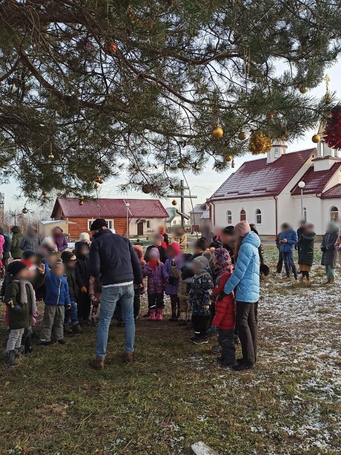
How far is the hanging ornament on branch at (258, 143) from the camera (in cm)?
428.5
